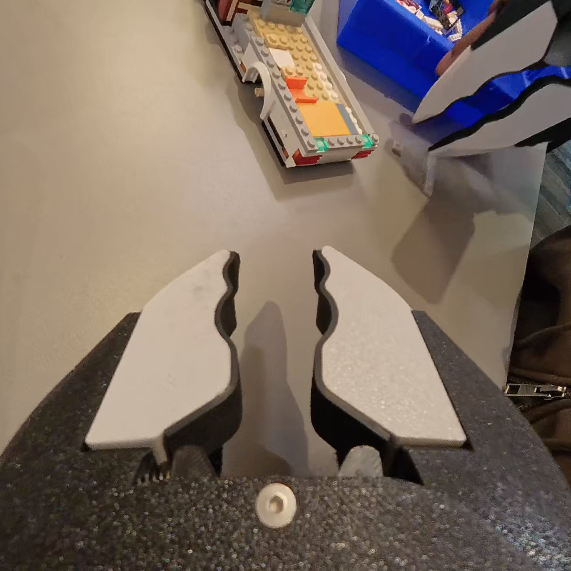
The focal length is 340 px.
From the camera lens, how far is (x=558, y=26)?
0.199 m

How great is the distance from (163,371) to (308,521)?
1.71 inches

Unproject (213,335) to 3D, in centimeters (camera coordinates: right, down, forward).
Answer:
(-1.9, 1.2, 8.6)

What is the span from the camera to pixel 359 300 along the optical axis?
0.325ft

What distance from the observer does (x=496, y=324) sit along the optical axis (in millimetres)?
258

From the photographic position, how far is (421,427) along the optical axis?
0.066 m

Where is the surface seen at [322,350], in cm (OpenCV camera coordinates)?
(0.9, 1.6, 8.2)

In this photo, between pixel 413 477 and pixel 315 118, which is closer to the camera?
pixel 413 477

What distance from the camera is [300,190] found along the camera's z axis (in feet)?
0.684

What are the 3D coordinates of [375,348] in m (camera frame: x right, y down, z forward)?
(0.022, 0.015, 0.083)

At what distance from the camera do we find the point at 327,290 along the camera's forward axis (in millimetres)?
102

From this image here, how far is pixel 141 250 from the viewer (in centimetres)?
14.9

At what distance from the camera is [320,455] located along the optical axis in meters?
0.158

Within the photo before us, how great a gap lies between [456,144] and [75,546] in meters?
0.291

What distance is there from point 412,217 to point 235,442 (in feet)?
0.654

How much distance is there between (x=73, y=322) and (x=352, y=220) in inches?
6.60

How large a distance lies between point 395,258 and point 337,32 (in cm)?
21.7

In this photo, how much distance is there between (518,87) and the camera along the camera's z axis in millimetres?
328

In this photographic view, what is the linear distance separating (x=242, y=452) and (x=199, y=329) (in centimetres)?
8.0

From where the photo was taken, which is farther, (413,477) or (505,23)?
(505,23)
